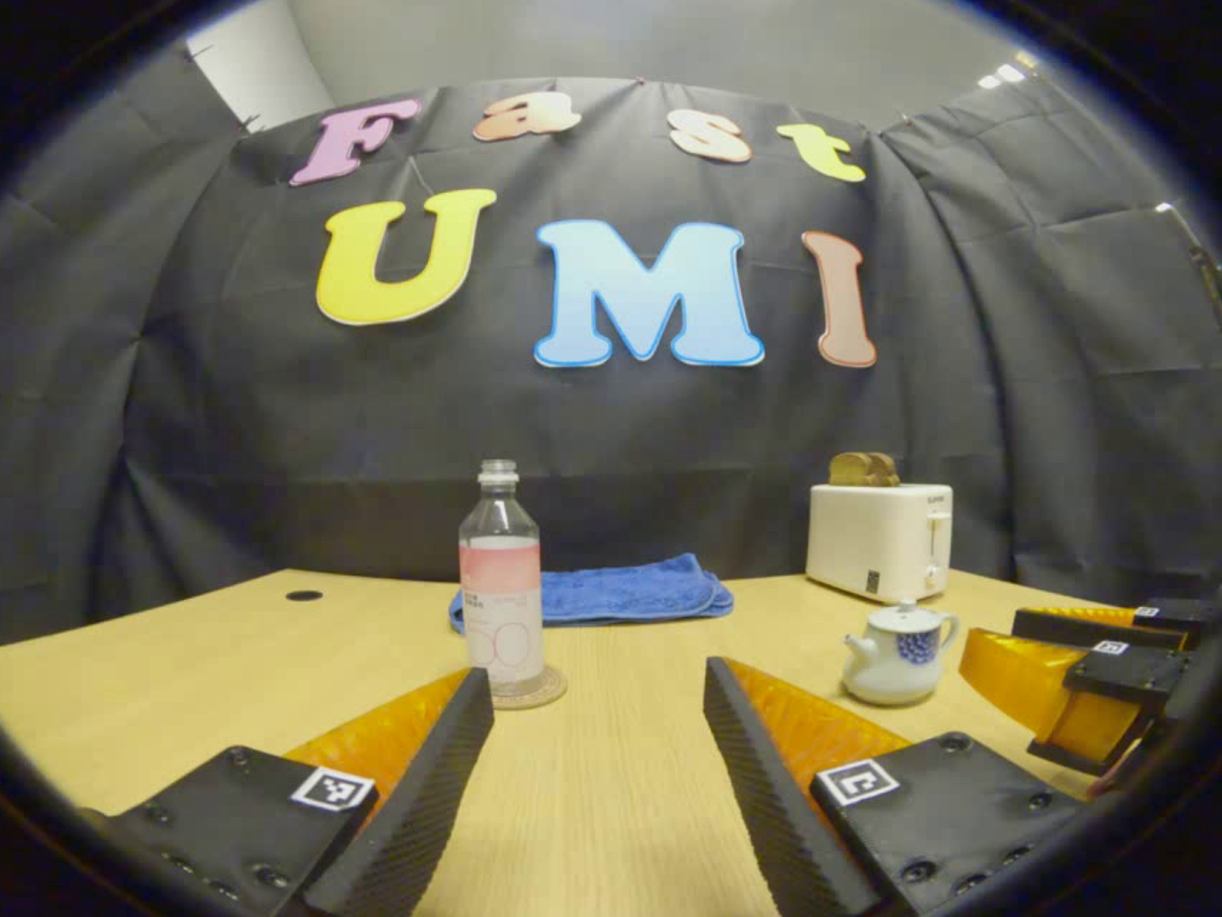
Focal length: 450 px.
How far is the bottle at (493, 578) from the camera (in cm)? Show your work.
True span ≈ 6.3 cm
Edges: (460, 580), (540, 576)
Span in the image = sqrt((540 - 460)^2 + (580 - 576)^2) = 80 px
Distance = focal length * true span / span in the image = 450 * 6.3 / 80 = 35.4 cm
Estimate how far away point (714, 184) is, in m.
0.741
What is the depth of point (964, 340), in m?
0.776
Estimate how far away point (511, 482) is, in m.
0.365
